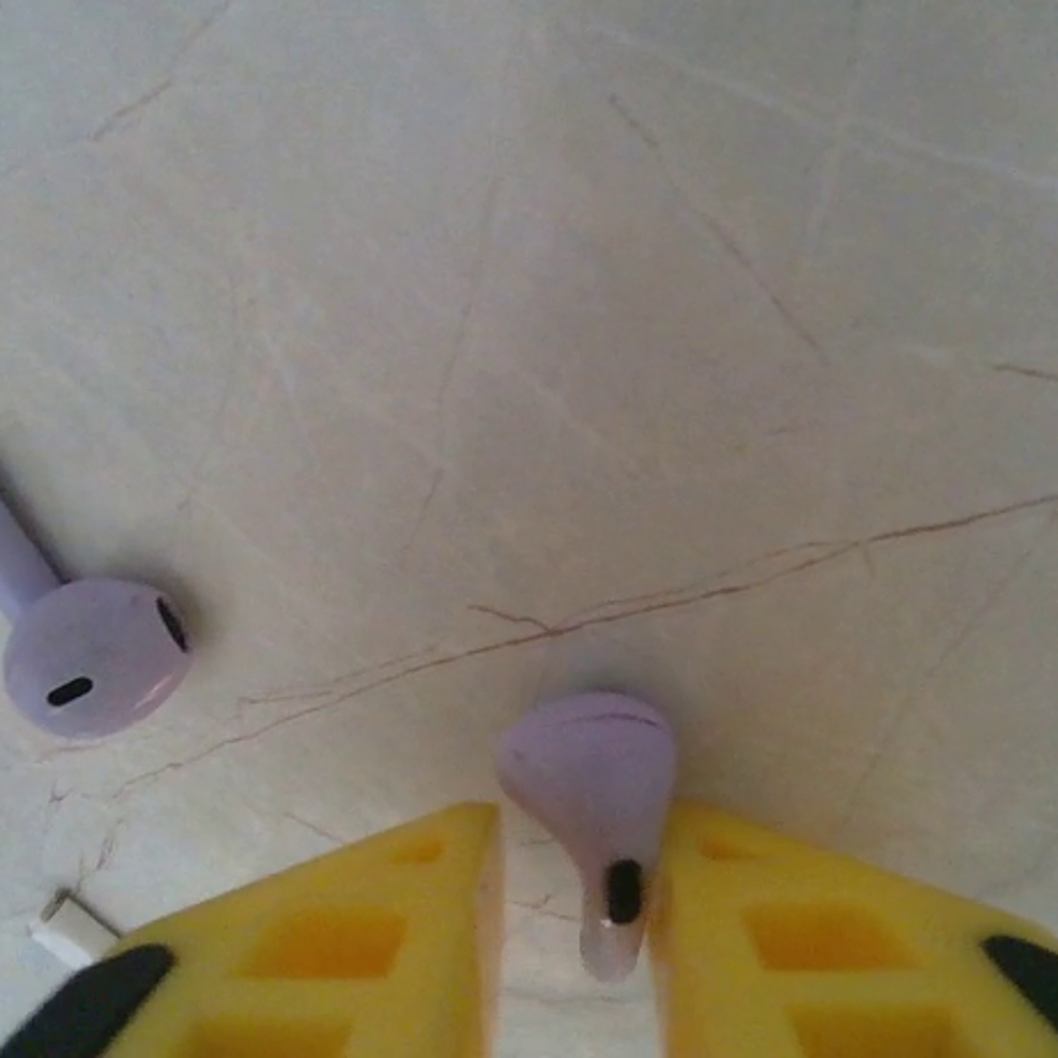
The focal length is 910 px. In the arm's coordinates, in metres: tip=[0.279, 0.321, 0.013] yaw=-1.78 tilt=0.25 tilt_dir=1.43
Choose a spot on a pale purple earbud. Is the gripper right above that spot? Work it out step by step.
Pale purple earbud: at (589, 787)
Where the gripper would land: (571, 849)
Gap right in the picture ≈ 0.003 m
Gap up in the picture ≈ 0.015 m
Picture right, in the arm's axes = (cos(yaw), sin(yaw)) = (cos(-1.78), sin(-1.78)) = (-0.208, -0.978)
Picture up, in the arm's axes = (-sin(yaw), cos(yaw)) = (0.978, -0.208)
Move = gap right × picture right + gap up × picture up = 0.003 × (-0.208, -0.978) + 0.015 × (0.978, -0.208) = (0.014, -0.006) m
Goal = tip + move = (0.279, 0.321) + (0.014, -0.006) = (0.293, 0.315) m
Length of the move = √(0.014² + (-0.006)²) = 0.015 m
Lined up (within 0.02 m)? 0.015 < 0.02, so yes
